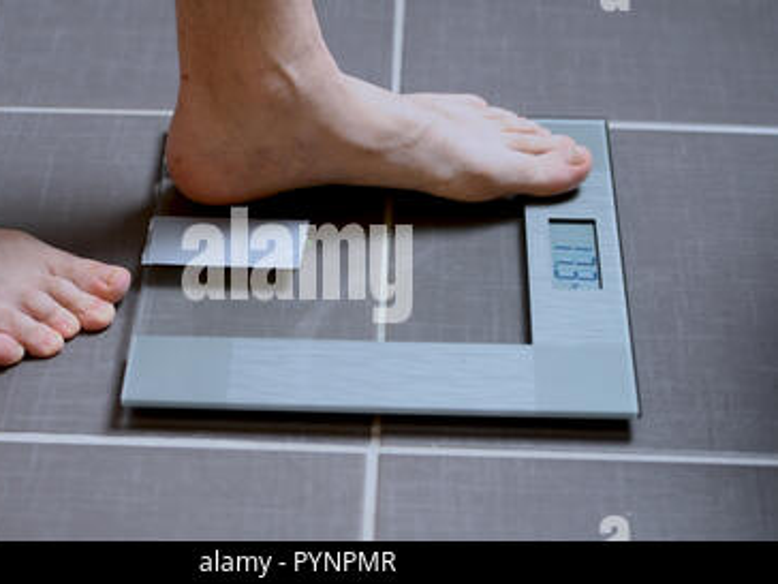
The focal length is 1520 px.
How far from the camera would you say the digital weighing scale at (439, 369) is? around 89.0 cm
